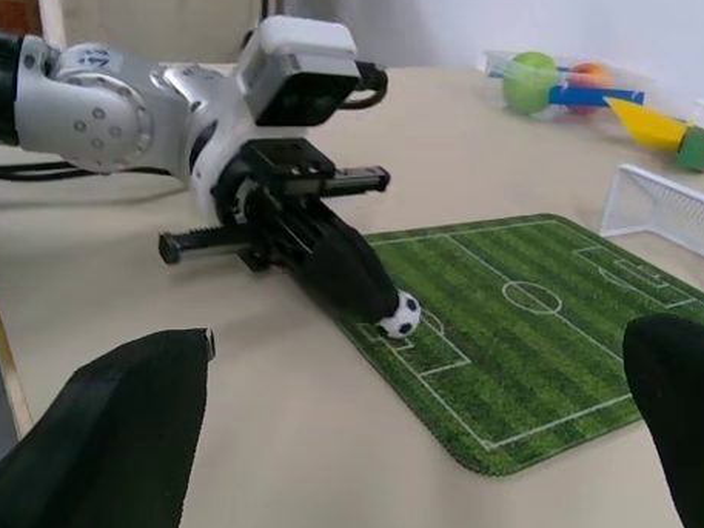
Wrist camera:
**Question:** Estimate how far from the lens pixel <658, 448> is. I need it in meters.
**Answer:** around 0.088 meters

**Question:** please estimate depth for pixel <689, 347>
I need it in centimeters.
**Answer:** around 8.0 centimeters

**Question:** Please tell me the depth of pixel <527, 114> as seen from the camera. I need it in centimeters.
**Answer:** around 78.9 centimeters

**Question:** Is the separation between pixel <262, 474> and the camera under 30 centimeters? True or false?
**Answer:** true

